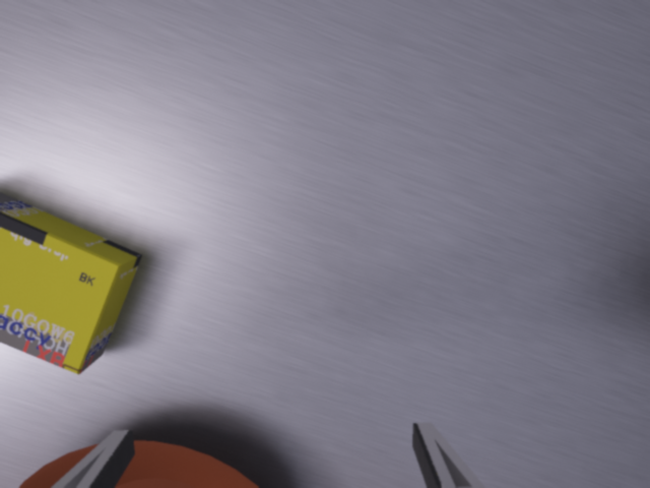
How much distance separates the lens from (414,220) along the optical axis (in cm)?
18.7

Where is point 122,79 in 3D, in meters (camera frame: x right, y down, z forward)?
(-0.086, -0.069, 0.176)

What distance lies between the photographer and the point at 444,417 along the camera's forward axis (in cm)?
20.5

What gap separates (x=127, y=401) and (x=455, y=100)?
207mm

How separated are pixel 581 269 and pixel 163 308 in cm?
19.4

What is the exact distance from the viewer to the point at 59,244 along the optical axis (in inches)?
6.60

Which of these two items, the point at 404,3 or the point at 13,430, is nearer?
the point at 404,3

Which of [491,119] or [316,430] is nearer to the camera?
[491,119]

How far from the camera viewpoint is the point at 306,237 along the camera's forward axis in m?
0.189

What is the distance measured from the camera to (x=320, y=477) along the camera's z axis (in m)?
0.211

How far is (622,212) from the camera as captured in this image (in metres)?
0.187

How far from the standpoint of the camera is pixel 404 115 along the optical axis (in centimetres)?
17.9

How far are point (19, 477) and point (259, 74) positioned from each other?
0.756ft

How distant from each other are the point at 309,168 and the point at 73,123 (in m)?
0.103

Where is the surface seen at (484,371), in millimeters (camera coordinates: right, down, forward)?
(77, 61, 201)

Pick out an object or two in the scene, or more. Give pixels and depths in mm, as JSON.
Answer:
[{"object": "box", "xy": [59, 286], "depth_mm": 171}]

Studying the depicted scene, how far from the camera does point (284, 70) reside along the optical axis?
176 millimetres
